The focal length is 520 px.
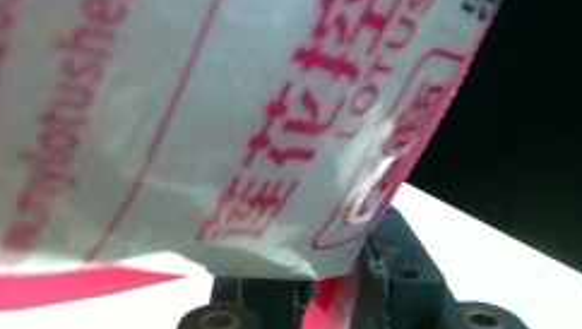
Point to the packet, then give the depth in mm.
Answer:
(66, 82), 44 mm

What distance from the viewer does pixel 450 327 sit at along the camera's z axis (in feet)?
0.229

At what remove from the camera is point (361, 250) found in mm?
84

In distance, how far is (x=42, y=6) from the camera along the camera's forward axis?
0.131 feet

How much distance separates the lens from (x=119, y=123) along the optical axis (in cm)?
4.8

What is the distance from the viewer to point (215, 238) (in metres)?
0.062

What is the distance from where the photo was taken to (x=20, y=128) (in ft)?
0.146

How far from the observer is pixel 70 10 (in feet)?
0.135
